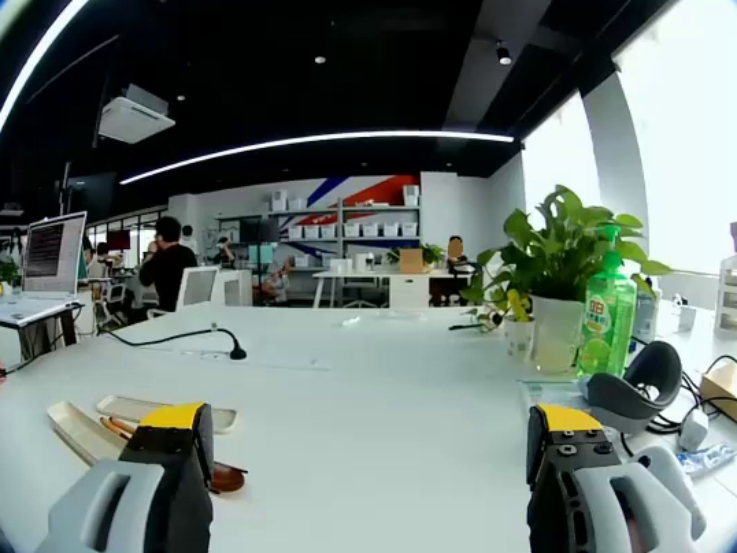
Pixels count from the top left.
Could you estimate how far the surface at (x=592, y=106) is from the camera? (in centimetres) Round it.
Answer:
about 164 centimetres
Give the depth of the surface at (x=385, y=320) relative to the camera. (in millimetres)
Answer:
about 904 millimetres
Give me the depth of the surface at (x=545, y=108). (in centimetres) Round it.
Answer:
about 242 centimetres
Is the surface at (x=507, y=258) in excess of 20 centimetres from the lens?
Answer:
yes
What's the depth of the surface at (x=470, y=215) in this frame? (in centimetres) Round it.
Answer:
about 491 centimetres
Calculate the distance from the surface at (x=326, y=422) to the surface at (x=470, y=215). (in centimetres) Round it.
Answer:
about 511 centimetres
